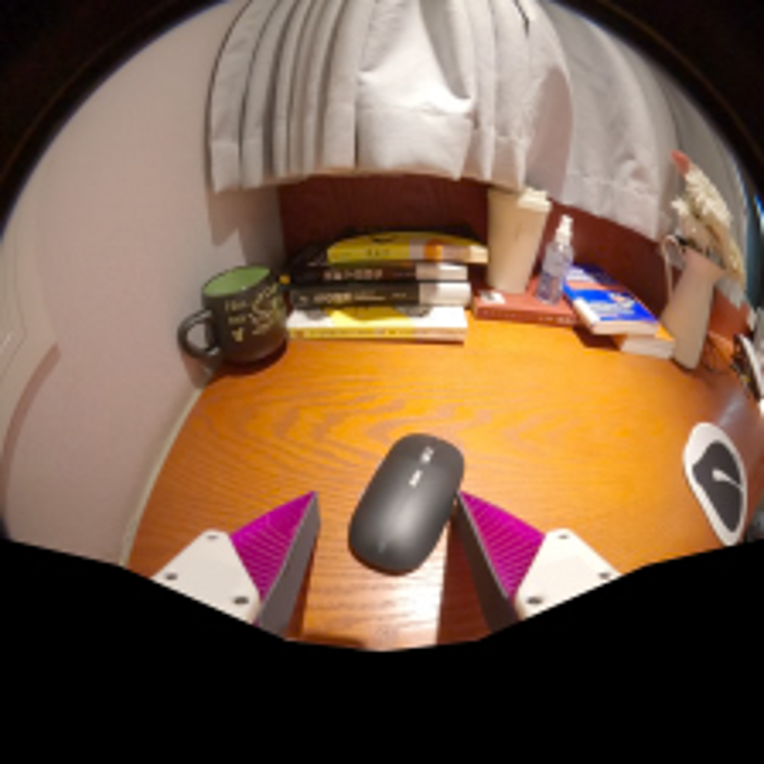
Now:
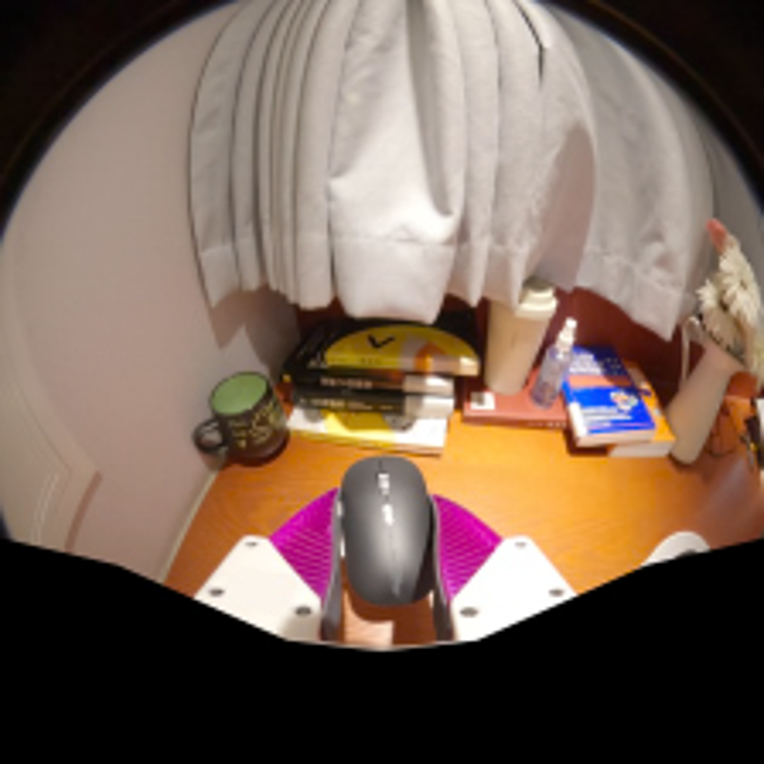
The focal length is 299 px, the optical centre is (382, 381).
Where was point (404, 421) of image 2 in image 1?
[419, 309]
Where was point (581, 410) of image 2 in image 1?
[587, 304]
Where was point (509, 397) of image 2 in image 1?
[516, 295]
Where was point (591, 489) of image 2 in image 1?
[615, 374]
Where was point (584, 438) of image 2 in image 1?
[598, 324]
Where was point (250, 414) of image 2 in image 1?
[252, 292]
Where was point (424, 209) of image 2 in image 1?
[445, 94]
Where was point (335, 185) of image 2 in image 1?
[365, 76]
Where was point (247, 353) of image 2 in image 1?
[238, 257]
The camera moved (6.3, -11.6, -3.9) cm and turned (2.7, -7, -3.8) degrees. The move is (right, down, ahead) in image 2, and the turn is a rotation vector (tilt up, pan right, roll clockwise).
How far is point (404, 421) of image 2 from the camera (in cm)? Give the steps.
Match in image 1: (419, 309)
Lens distortion: small
Corrected for the turn = (419, 309) rotated by (-2.7, 7, 3.8) degrees = (461, 326)
Shift in y = 326 - 421 = -95 px
Pixels from centre = 326 - 381 = -55 px
Depth = (focal length * move down - pixels from centre * move ahead) / shift = (299 * (-11.6) - (-55) * (-3.9)) / (-95) = (-3468.4 - 214.5) / (-95) = -3682.9 / (-95) = 38.8 cm
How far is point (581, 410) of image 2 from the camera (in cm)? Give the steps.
Match in image 1: (587, 304)
Lens distortion: too large to triangulate
Depth by eye: about 34.8 cm
